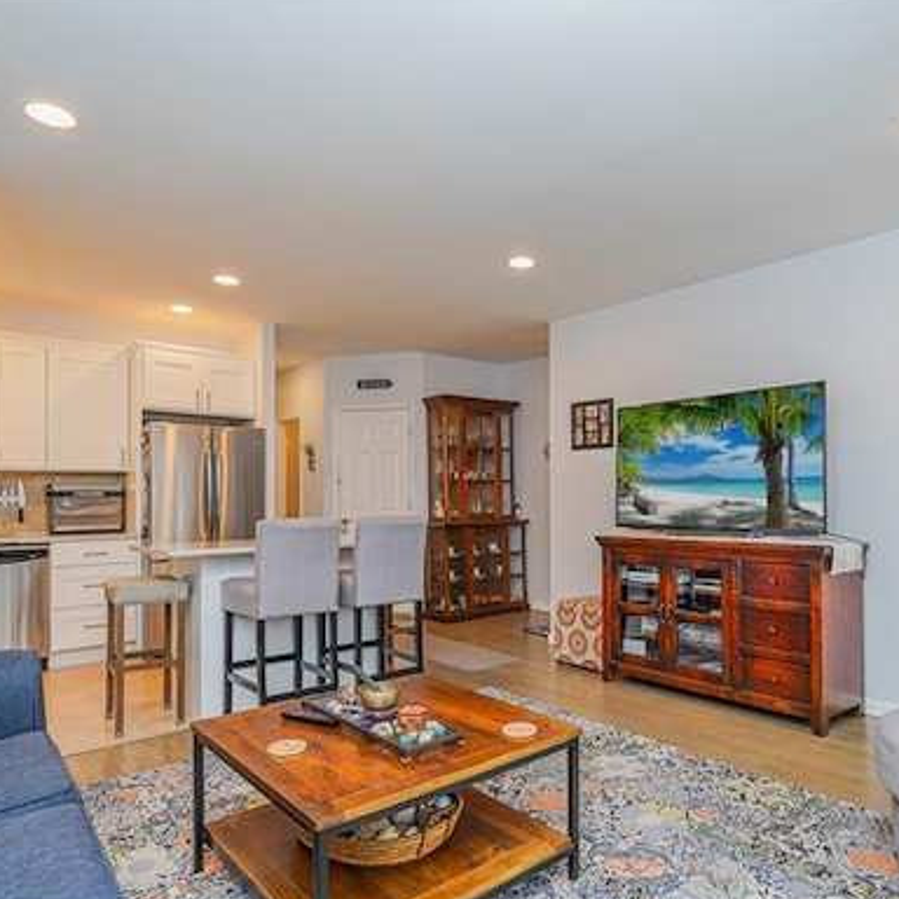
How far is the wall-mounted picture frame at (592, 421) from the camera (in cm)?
505.1
